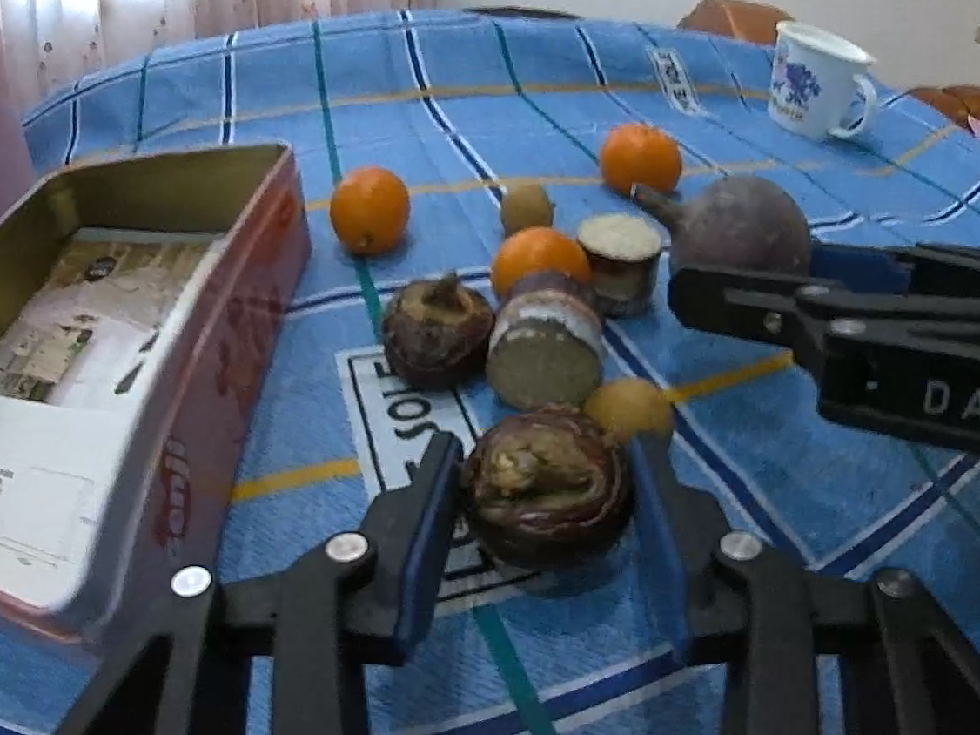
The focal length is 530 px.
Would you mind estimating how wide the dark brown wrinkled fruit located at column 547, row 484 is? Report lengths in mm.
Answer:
36 millimeters
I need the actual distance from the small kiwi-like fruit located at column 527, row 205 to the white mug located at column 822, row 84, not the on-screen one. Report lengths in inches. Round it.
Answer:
14 inches
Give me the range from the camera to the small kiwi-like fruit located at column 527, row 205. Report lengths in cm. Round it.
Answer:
23 centimeters
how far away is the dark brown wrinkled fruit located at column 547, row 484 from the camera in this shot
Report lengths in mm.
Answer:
104 millimeters
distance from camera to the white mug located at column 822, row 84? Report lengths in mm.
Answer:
407 millimeters
